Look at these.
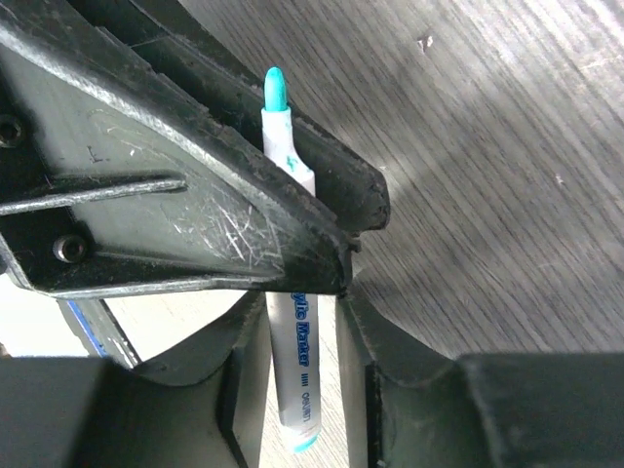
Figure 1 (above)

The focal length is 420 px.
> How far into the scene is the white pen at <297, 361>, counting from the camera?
0.116 m
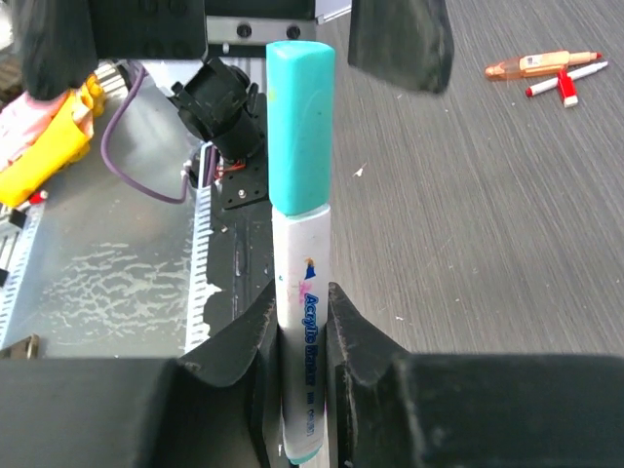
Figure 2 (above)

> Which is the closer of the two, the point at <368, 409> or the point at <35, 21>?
the point at <368, 409>
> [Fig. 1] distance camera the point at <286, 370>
0.117 m
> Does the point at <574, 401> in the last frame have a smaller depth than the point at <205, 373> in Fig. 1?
yes
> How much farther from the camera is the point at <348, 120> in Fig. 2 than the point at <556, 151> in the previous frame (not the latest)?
0.470 m
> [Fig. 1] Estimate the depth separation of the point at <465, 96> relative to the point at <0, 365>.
0.067 m
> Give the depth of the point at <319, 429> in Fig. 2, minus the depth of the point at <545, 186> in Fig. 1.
0.021 m
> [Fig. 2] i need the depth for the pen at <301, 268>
0.095 m
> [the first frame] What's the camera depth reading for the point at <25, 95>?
0.088 m
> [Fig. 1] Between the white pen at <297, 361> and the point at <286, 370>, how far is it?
0.005 m
